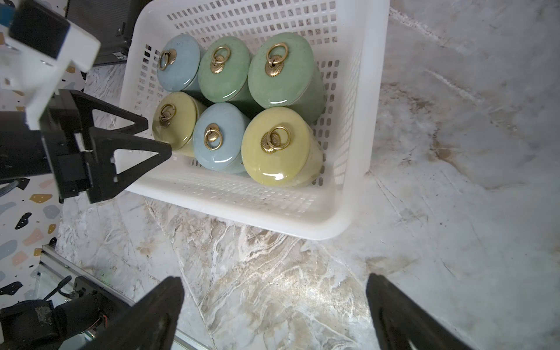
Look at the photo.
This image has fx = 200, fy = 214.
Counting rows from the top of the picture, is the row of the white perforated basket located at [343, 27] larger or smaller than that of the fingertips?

Smaller

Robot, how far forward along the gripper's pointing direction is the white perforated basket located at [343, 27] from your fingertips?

23.5 cm

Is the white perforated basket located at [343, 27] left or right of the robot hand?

Right

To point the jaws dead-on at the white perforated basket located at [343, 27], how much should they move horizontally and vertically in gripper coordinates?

8.2 cm to the right, then 13.2 cm up

